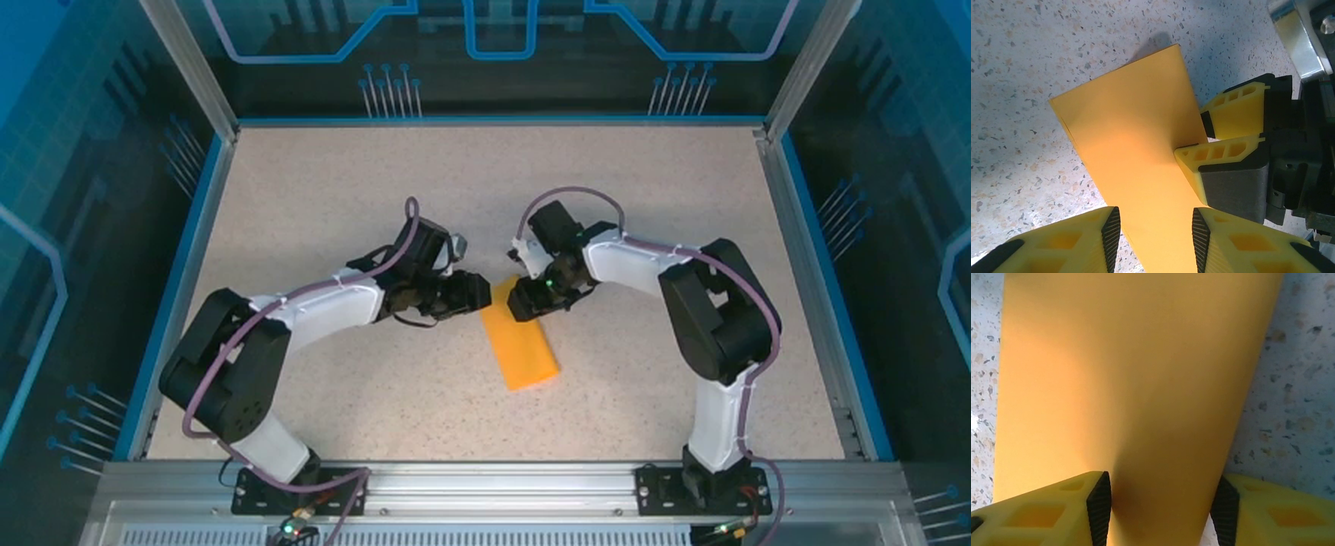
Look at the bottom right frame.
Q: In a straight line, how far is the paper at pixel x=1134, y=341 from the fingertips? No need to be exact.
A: Approx. 2 inches
